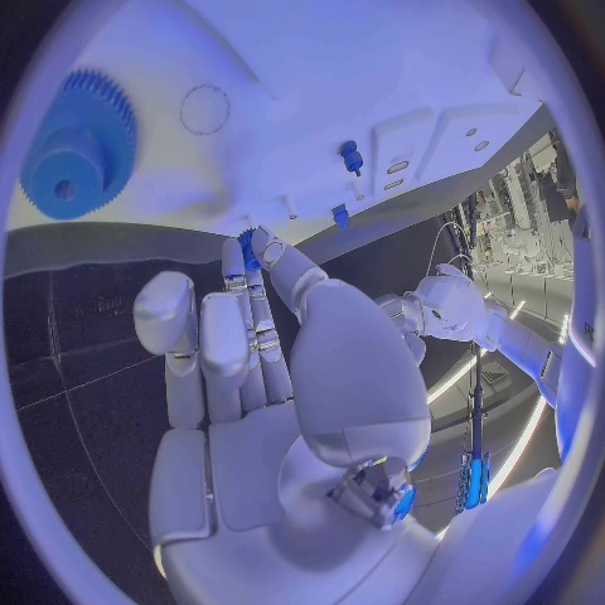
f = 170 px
### Need depth of the point at (x=198, y=204) from the camera. Measure in mm. Just the number.
118

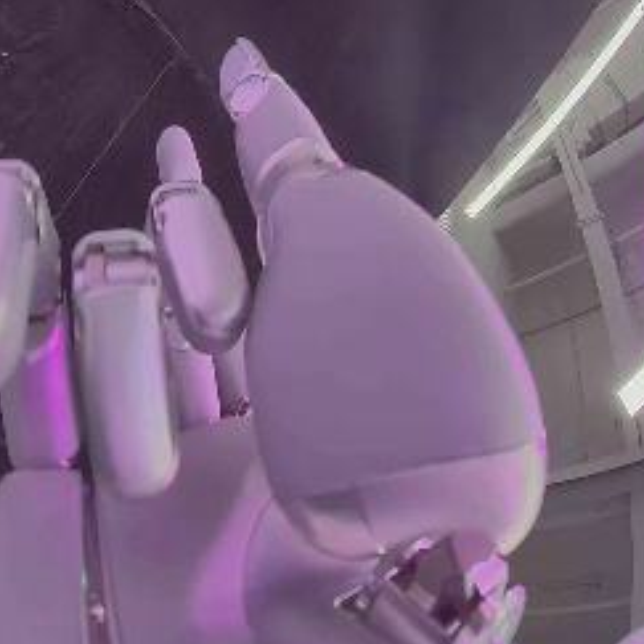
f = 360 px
### Need depth of the point at (x=512, y=266) from the camera. Measure in mm. Just the number.
2703

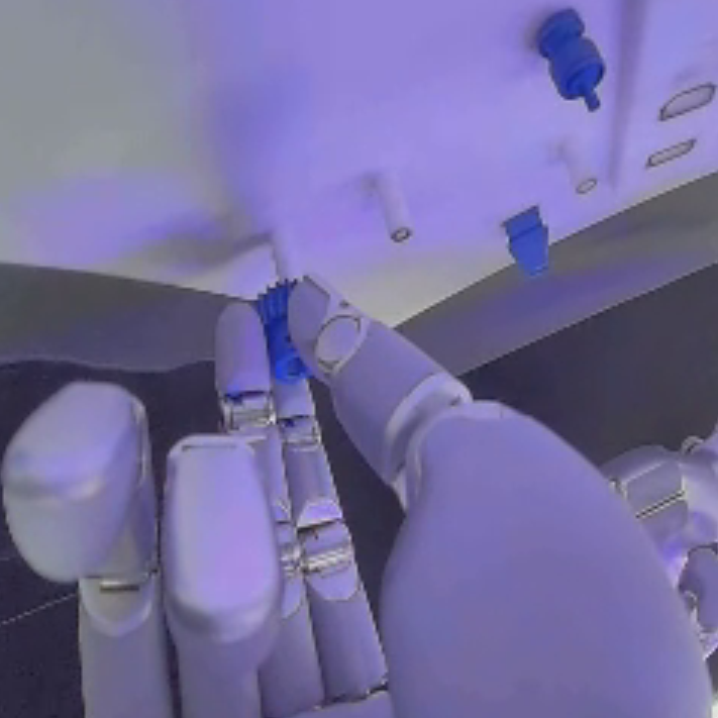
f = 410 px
### Need depth of the board at (x=443, y=7) from the camera. Measure in mm. Just the number.
86

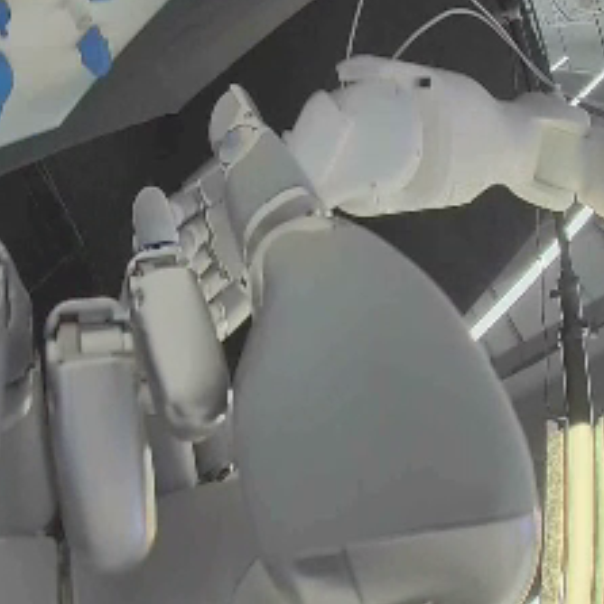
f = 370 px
### Need depth of the point at (x=521, y=161) from the camera. Measure in mm. Just the number.
356

